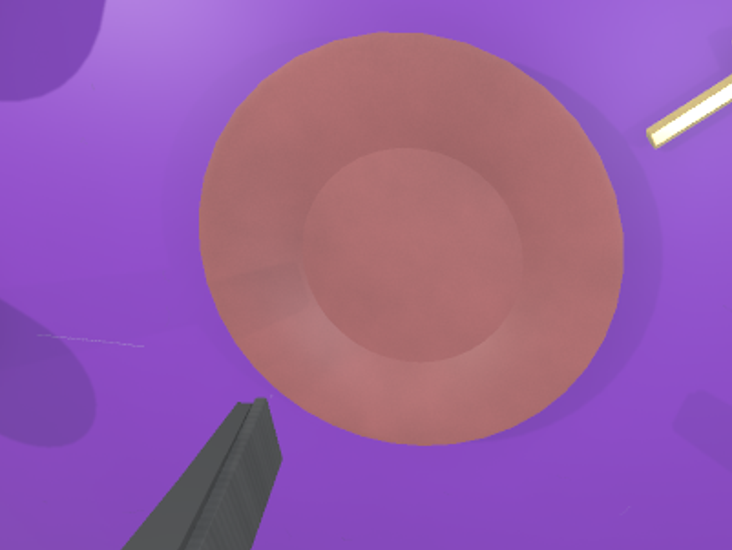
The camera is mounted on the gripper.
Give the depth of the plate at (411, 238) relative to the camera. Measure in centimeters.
I'd say 18.8 cm.
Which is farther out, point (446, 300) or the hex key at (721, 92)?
point (446, 300)
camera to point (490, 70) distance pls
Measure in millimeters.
Estimated at 150 mm.
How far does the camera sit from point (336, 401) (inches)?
Roughly 8.3 in.
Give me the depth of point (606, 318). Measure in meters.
Depth: 0.164 m.
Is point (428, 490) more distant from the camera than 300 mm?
Nope
